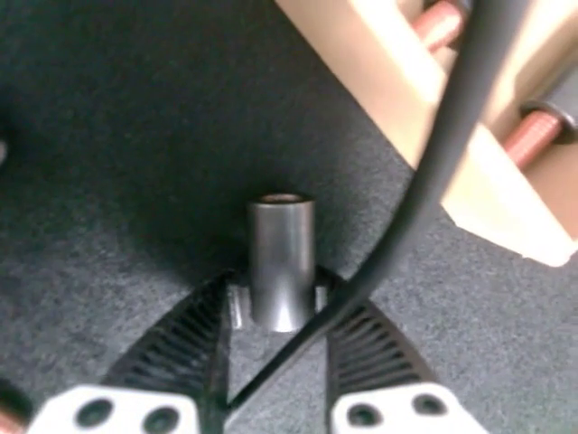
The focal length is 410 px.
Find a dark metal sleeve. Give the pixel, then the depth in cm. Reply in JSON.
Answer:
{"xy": [281, 254], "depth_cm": 11.1}

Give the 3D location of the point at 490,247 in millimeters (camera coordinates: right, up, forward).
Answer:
(78, -14, 155)

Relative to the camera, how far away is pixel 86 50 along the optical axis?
11.7 centimetres

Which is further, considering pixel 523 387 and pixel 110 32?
pixel 523 387

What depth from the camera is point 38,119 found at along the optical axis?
0.118 meters

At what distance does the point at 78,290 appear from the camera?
0.424 ft

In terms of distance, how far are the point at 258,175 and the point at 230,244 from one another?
25 millimetres

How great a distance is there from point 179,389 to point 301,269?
45 mm

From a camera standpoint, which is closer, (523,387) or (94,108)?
(94,108)

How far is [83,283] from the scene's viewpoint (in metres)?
0.129

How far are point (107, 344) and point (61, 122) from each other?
0.233ft

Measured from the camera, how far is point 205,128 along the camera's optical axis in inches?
4.97

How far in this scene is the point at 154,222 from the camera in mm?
129

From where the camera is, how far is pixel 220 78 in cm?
12.5

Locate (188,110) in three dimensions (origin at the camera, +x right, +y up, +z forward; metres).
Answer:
(-0.029, 0.030, 0.124)

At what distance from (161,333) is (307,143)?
73 mm

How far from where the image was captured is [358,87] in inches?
4.90
